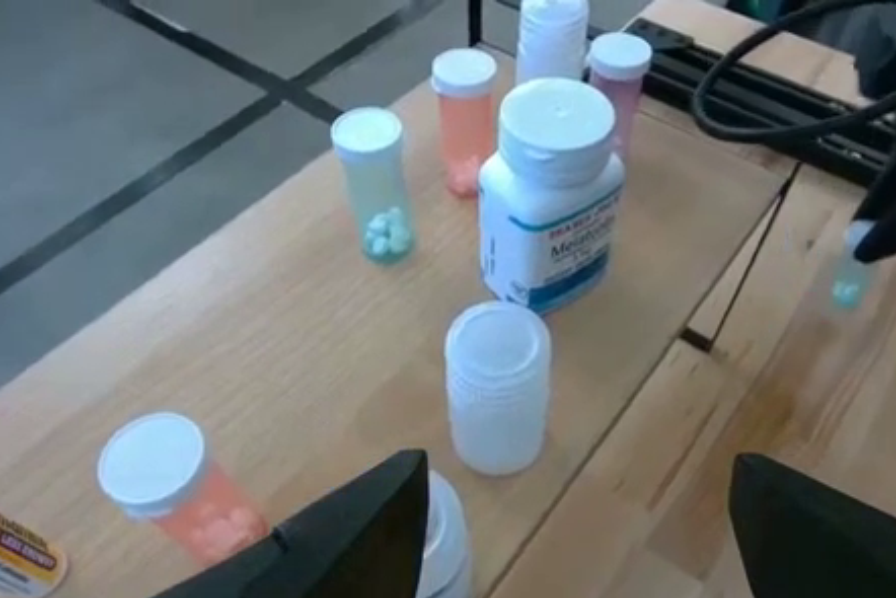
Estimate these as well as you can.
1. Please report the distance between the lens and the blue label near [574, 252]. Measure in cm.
It's 25.5 cm away.
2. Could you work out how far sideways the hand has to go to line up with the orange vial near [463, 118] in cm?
4.1 cm to the left, roughly.
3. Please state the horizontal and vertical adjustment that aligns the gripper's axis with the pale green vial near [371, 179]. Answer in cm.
Move 7.4 cm to the left and 3.8 cm up.
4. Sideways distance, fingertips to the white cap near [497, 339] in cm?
I'd say 2.1 cm to the left.
